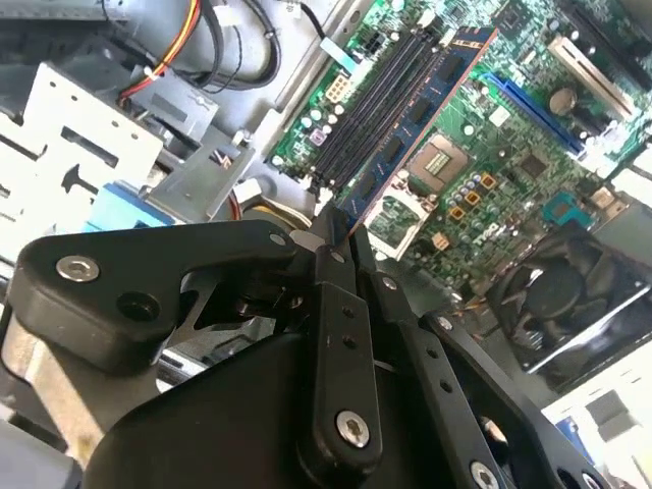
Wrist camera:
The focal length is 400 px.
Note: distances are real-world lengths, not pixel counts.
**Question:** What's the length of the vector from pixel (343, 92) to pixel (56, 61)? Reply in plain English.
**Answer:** The estimated distance from pixel (56, 61) to pixel (343, 92) is 18.8 cm.

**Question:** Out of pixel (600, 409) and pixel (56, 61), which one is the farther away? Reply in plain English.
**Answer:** Of pixel (600, 409) and pixel (56, 61), the more remote from the camera is pixel (600, 409).

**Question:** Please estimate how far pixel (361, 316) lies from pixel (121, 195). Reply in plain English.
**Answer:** The direct distance between pixel (361, 316) and pixel (121, 195) works out to 16.2 cm.

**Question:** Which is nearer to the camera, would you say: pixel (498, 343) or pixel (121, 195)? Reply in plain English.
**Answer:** Looking at pixel (498, 343) and pixel (121, 195), what sits nearer the lens is pixel (121, 195).

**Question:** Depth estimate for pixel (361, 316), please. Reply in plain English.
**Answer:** The depth of pixel (361, 316) is 9.2 cm.

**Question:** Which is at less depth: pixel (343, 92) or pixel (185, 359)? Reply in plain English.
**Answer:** Of pixel (343, 92) and pixel (185, 359), the lower depth value goes to pixel (185, 359).

